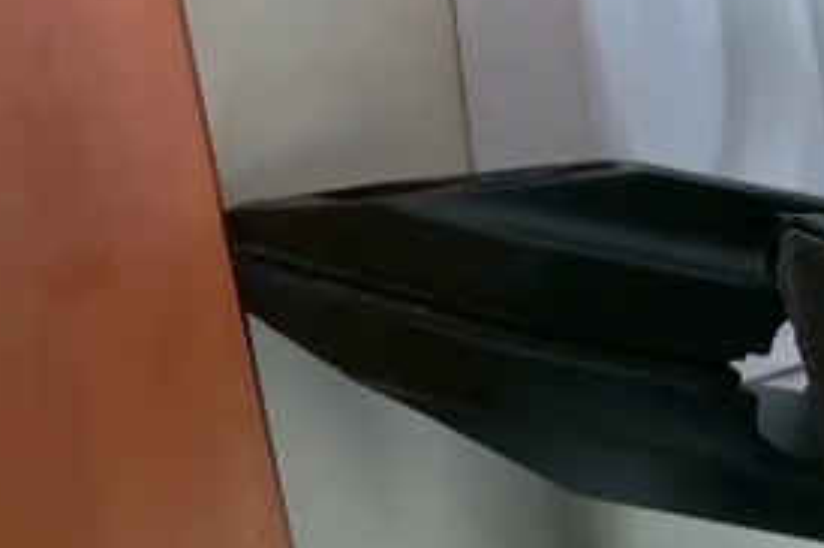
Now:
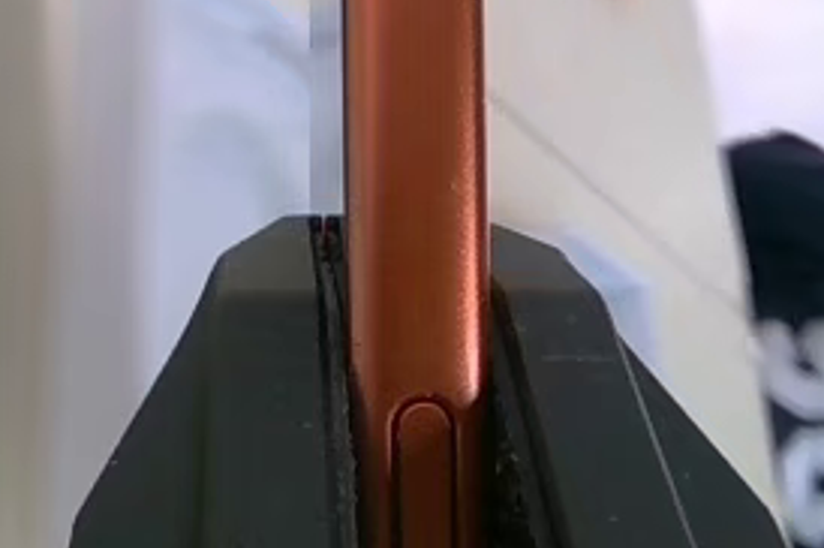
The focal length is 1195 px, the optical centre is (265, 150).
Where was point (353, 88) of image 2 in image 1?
moved
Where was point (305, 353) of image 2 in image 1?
on the gripper
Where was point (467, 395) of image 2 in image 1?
on the gripper
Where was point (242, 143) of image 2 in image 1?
out of view
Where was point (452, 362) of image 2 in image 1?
moved
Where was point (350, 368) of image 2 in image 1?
on the gripper
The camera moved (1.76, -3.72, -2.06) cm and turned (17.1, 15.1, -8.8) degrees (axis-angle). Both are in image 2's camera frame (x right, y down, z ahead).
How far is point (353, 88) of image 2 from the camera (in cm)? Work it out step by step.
In image 1: it moved, so can't triangulate
Estimated depth ≈ 7.3 cm
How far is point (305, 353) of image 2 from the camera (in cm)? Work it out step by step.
In image 1: it moves with the camera, so can't triangulate
Estimated depth ≈ 7.1 cm
